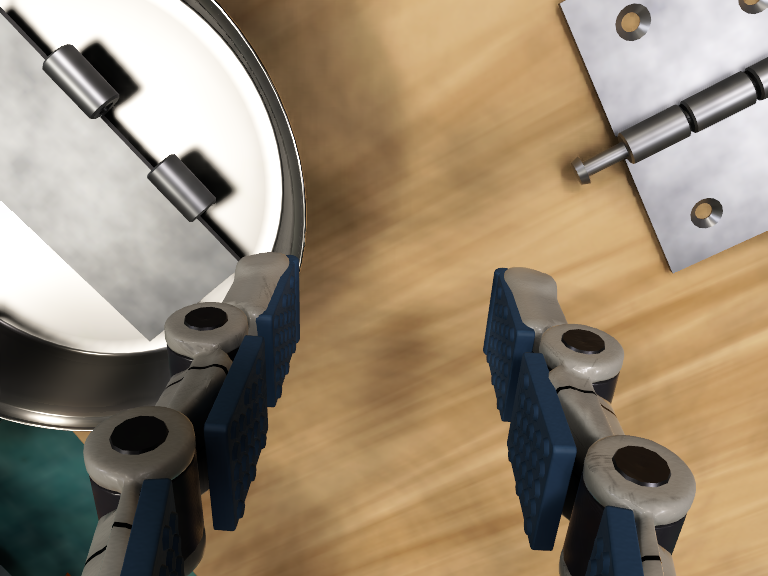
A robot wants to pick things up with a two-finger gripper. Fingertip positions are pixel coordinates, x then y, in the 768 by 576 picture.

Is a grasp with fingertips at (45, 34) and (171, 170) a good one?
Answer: No

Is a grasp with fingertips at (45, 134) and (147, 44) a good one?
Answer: Yes

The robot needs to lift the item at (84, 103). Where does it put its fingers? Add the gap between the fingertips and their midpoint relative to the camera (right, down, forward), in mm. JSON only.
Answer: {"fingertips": [[49, 121], [124, 41]], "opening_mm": 33, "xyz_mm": [-87, -60, 194]}

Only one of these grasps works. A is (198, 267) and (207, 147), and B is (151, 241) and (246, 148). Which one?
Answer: B

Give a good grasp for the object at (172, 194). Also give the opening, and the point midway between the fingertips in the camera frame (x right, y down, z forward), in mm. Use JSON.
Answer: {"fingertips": [[149, 221], [224, 148]], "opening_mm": 34, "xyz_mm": [-61, -32, 205]}

